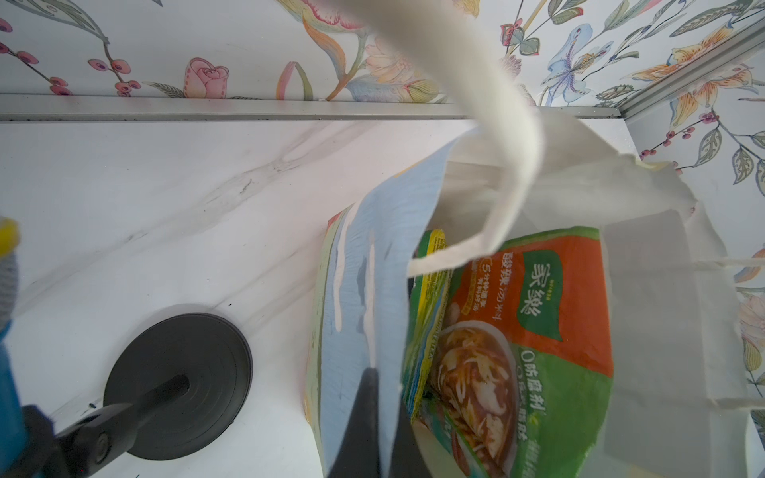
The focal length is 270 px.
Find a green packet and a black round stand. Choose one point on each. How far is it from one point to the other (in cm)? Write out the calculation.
Green packet: at (428, 286), depth ≈ 19.1 cm
Black round stand: at (192, 345), depth ≈ 25.2 cm
Difference in the image plane ≈ 22.0 cm
Depth difference = 25.2 - 19.1 = 6.1 cm
Distance = √(difference in the image plane² + depth difference²) = √(22.0² + 6.1²) = 22.8 cm
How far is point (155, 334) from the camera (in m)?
0.246
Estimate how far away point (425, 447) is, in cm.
18.3
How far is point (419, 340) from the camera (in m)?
0.186
